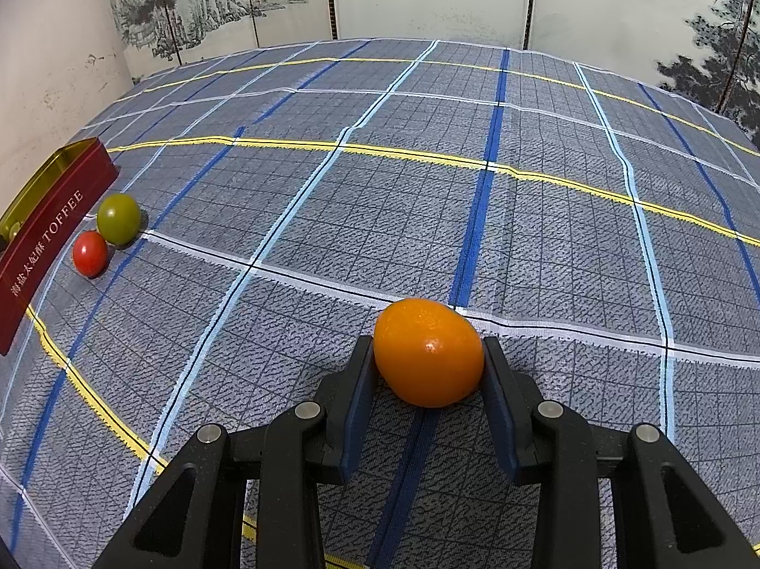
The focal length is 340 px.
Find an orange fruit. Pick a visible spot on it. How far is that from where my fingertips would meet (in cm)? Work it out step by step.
Where the fingertips would meet: at (428, 353), depth ~ 12.9 cm
Orange fruit: at (426, 347), depth ~ 9.7 cm
Ahead = object depth - fingertip depth = 9.7 - 12.9 = -3.2 cm
Right of the fingertips ~ -0.1 cm
Down from the fingertips ~ -1.1 cm
Total distance = sqrt(ahead**2 + right**2 + down**2) = sqrt((-3.2)**2 + (-0.1)**2 + (-1.1)**2) = 3.4 cm
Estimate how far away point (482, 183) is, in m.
0.194
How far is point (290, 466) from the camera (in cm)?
5.6
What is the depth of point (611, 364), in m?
0.121
